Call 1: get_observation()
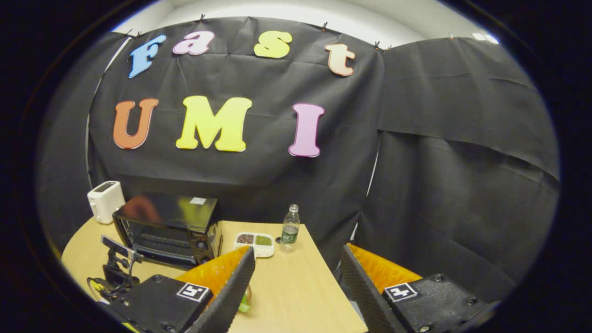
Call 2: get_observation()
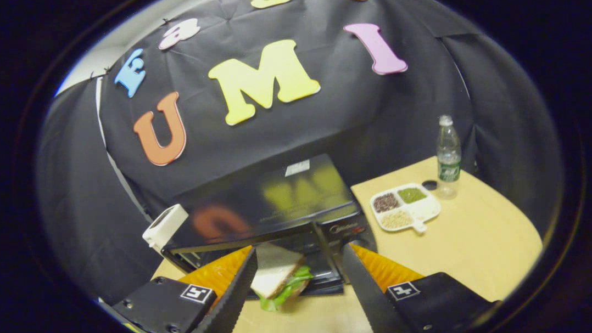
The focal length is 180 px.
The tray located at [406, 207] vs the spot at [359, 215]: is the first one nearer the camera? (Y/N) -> N
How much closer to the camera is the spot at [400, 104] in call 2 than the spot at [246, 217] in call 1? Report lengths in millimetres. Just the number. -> 323
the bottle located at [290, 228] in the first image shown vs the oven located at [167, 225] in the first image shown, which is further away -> bottle
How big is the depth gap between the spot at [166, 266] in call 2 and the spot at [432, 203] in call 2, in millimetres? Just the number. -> 98
